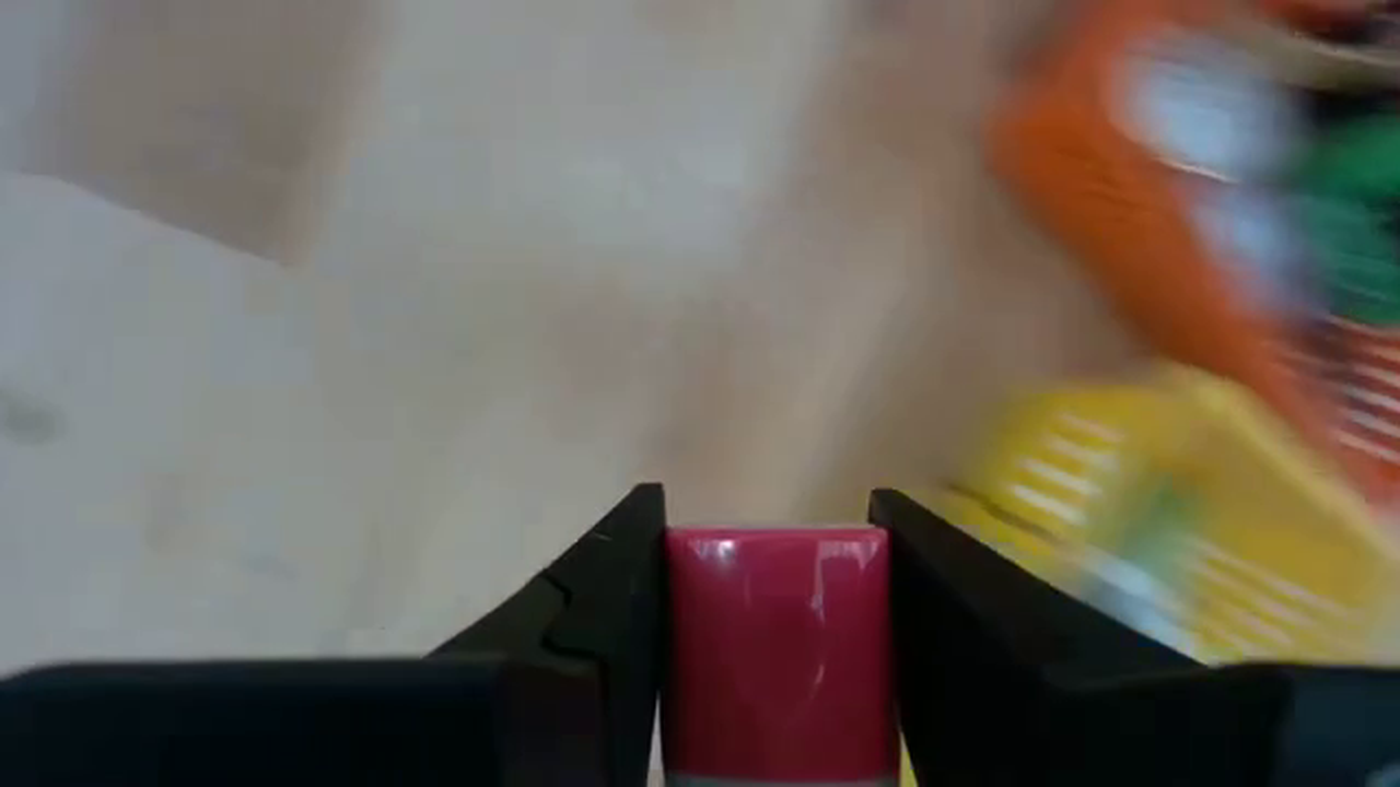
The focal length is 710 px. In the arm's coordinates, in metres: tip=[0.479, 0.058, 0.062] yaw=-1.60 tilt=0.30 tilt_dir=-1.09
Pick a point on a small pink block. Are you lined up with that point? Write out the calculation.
Small pink block: pixel (777, 641)
Spot straight below the gripper: (770, 517)
Gap right in the picture ≈ -0.010 m
Gap up in the picture ≈ -0.003 m
Picture right, in the arm's axes = (cos(yaw), sin(yaw)) = (cos(-1.60), sin(-1.60)) = (-0.029, -1.000)
Picture up, in the arm's axes = (-sin(yaw), cos(yaw)) = (1.000, -0.029)
Move = gap right × picture right + gap up × picture up = -0.010 × (-0.029, -1.000) + (-0.003) × (1.000, -0.029) = (-0.003, 0.010) m
New position = tip + move = (0.479, 0.058) + (-0.003, 0.010) = (0.476, 0.068) m
Length of the move = √((-0.003)² + 0.010²) = 0.010 m
Lined up (within 0.02 m)? 0.010 < 0.02, so yes
